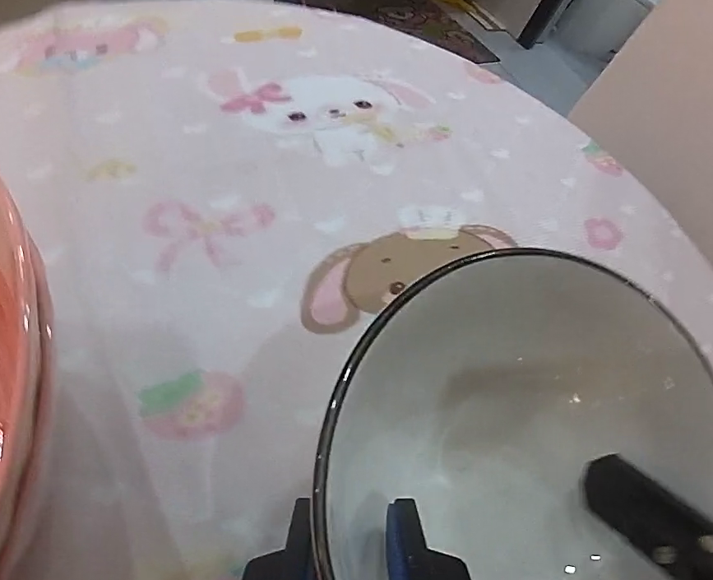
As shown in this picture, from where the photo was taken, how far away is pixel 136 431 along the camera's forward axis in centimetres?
13.2

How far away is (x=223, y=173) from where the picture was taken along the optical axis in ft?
0.606

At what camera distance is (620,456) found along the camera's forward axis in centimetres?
13.4

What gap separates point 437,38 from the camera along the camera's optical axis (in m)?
1.596

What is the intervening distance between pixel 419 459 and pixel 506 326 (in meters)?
0.043

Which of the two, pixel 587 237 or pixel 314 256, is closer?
pixel 314 256

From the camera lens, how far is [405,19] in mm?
1611

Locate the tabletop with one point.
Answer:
[204,295]

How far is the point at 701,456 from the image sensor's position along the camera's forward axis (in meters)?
0.115

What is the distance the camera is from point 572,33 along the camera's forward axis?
1878mm

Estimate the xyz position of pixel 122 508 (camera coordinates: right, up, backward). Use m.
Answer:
(-0.066, -0.058, -0.120)

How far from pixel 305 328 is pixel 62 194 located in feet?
0.347

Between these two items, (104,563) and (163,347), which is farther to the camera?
(163,347)

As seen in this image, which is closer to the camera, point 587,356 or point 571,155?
point 587,356

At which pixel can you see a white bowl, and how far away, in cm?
(525, 427), 14.4 cm

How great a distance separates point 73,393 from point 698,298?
0.290m

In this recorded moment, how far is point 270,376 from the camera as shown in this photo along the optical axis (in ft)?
0.494

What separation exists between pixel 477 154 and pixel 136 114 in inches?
5.95

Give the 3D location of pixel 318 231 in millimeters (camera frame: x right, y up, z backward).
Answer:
(-13, 21, -181)
